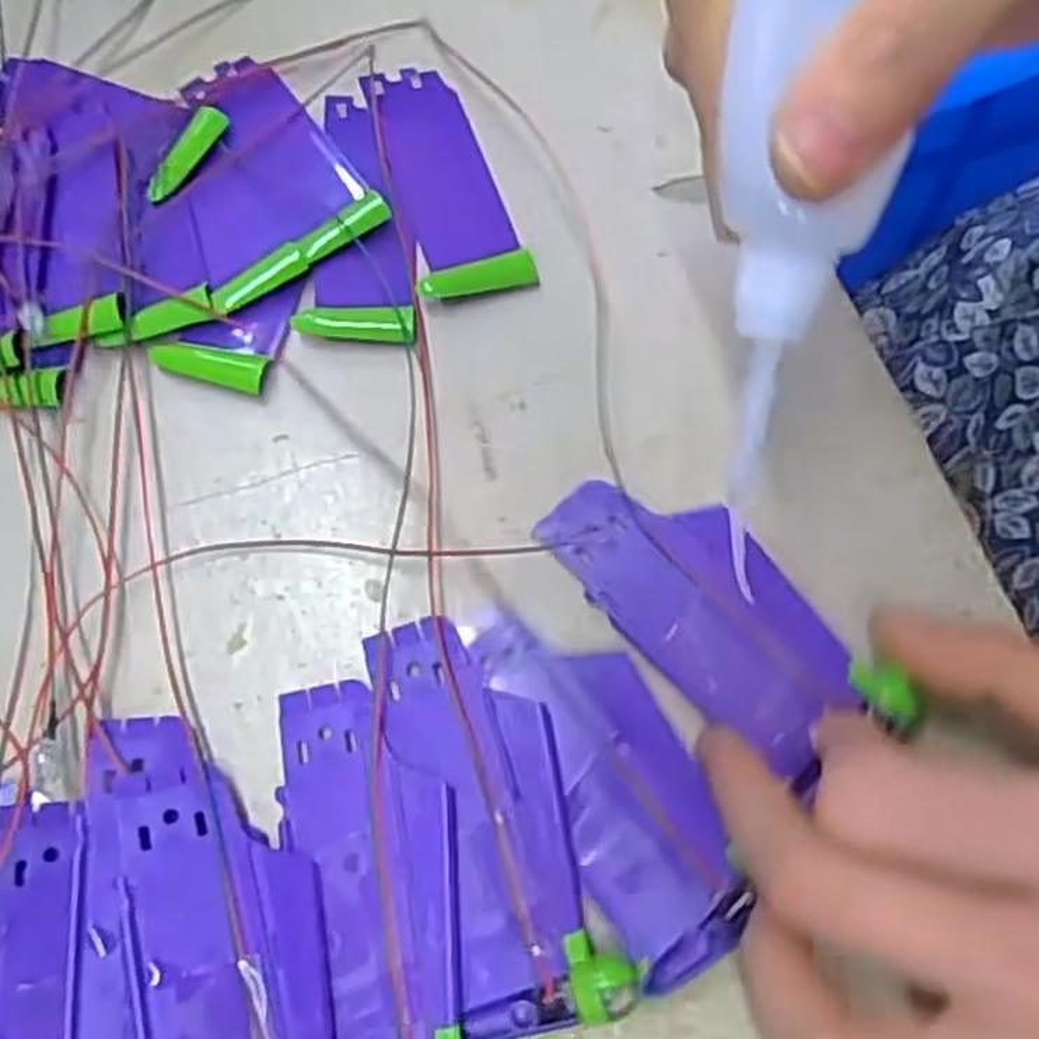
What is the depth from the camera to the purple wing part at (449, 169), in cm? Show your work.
Edge pixels: (416, 69), (482, 294)
Actual span across the view: about 6.6 cm
Span in the image = sqrt((482 - 416)^2 + (294 - 69)^2) = 234 px
Focal length: about 1000 px
Distance = focal length * actual span / span in the image = 1000 * 6.6 / 234 = 28.2 cm
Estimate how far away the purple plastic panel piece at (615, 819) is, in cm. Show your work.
Edge pixels: (502, 609), (681, 985)
Actual span across the view: about 9.3 cm
Span in the image = sqrt((681 - 502)^2 + (985 - 609)^2) = 416 px
Distance = focal length * actual span / span in the image = 1000 * 9.3 / 416 = 22.4 cm
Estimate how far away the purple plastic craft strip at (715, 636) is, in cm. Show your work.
Edge pixels: (560, 501), (817, 776)
Actual span across the view: about 8.8 cm
Span in the image = sqrt((817 - 560)^2 + (776 - 501)^2) = 376 px
Distance = focal length * actual span / span in the image = 1000 * 8.8 / 376 = 23.4 cm
